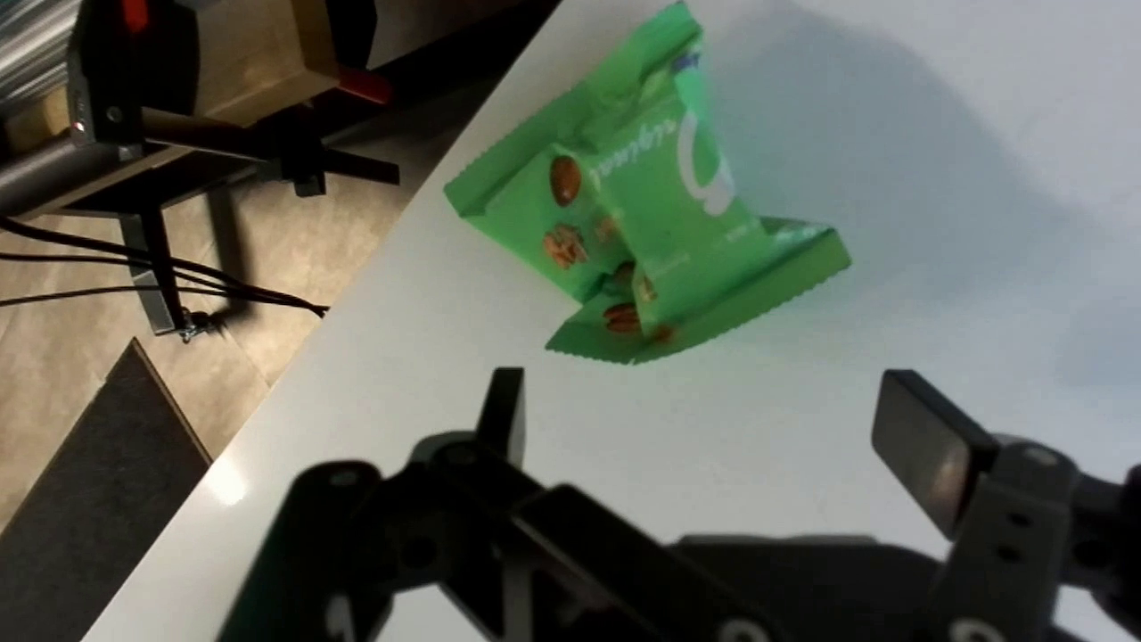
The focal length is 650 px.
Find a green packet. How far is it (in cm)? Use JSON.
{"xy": [600, 193], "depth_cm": 17.6}
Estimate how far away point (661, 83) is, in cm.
17.5
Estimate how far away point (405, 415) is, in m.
0.256
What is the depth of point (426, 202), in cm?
24.3
